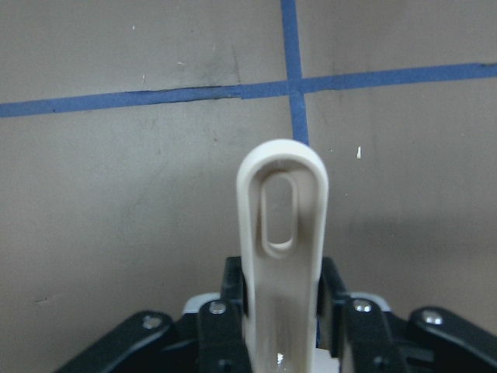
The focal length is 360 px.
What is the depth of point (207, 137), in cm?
25.0
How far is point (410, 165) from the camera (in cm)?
24.4
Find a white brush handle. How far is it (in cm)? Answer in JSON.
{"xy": [282, 271], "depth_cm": 15.3}
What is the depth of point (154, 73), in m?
0.250
